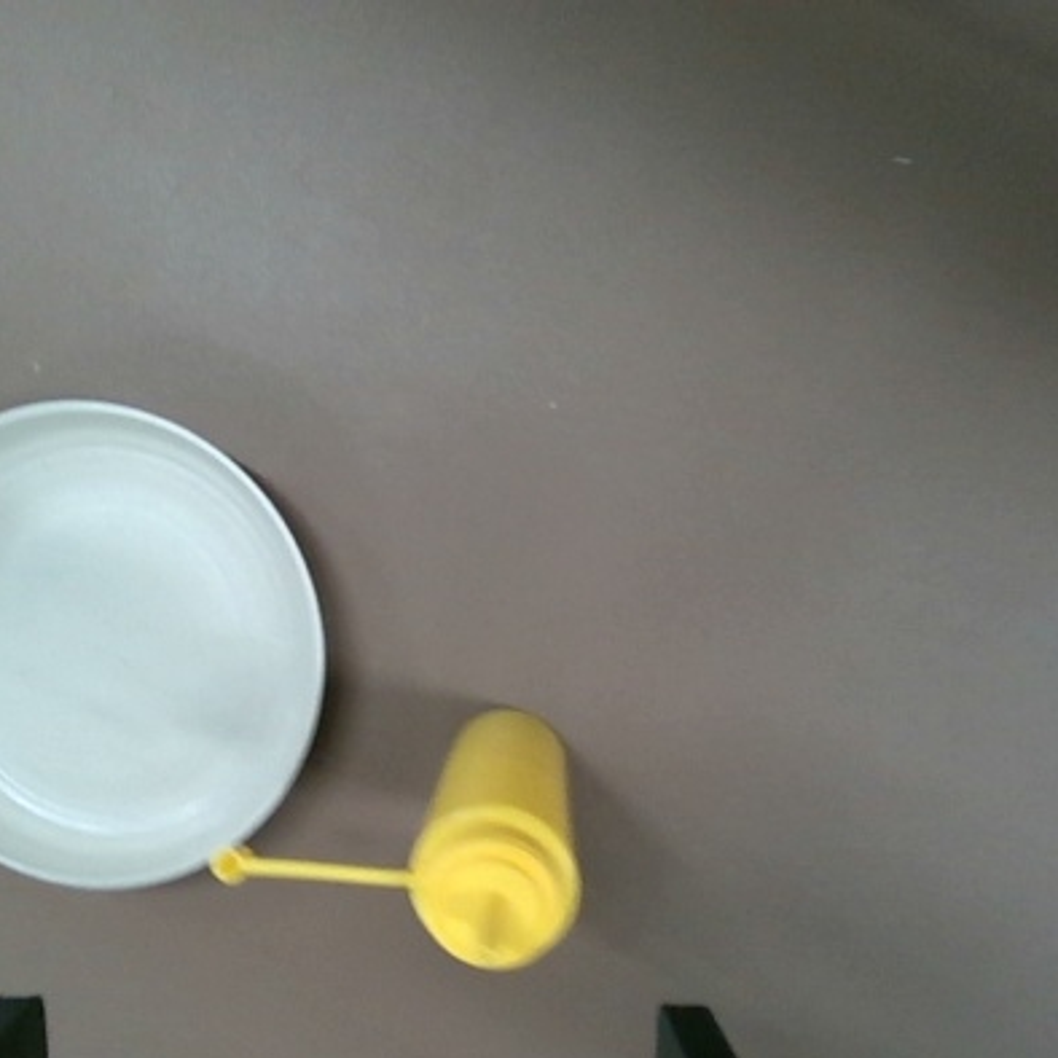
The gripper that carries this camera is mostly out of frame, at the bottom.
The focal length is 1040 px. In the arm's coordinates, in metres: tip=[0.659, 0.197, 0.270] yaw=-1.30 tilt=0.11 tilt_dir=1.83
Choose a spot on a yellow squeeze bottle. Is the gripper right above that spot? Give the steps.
Yellow squeeze bottle: pixel (498, 833)
Where the gripper would land: (460, 750)
Offset right in the image: about 0.017 m
Offset up in the image: about -0.007 m
Image right, in the arm's axes = (cos(yaw), sin(yaw)) = (cos(-1.30), sin(-1.30)) = (0.267, -0.964)
Image up, in the arm's axes = (-sin(yaw), cos(yaw)) = (0.964, 0.267)
Move = offset right * image right + offset up * image up = 0.017 * (0.267, -0.964) + (-0.007) * (0.964, 0.267) = (-0.002, -0.018) m
New position = tip + move = (0.659, 0.197) + (-0.002, -0.018) = (0.657, 0.179) m
Distance to move = sqrt((-0.002)^2 + (-0.018)^2) = 0.018 m
Lined up (within 0.02 m)? 0.018 < 0.02, so yes
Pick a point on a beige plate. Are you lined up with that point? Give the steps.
Beige plate: pixel (89, 637)
Where the gripper would land: (460, 750)
Offset right in the image: about -0.160 m
Offset up in the image: about 0.034 m
Image right, in the arm's axes = (cos(yaw), sin(yaw)) = (cos(-1.30), sin(-1.30)) = (0.267, -0.964)
Image up, in the arm's axes = (-sin(yaw), cos(yaw)) = (0.964, 0.267)
Move = offset right * image right + offset up * image up = -0.160 * (0.267, -0.964) + 0.034 * (0.964, 0.267) = (-0.010, 0.163) m
New position = tip + move = (0.659, 0.197) + (-0.010, 0.163) = (0.649, 0.360) m
Distance to move = sqrt((-0.010)^2 + 0.163^2) = 0.163 m
Lined up (within 0.02 m)? 0.163 >= 0.02, so no
